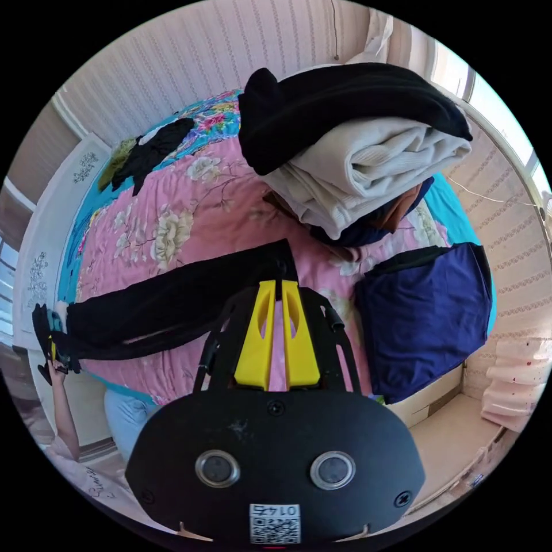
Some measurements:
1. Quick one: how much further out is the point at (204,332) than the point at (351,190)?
Approximately 18.5 cm.
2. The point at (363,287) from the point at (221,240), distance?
Best guess: 30.6 cm.
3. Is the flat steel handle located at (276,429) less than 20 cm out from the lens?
This photo doesn't show any flat steel handle.
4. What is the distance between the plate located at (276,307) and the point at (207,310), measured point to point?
I don't see a plate.
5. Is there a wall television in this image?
No.
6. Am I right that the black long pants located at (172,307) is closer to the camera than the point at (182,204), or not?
Yes.
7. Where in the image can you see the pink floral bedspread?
(172,224)
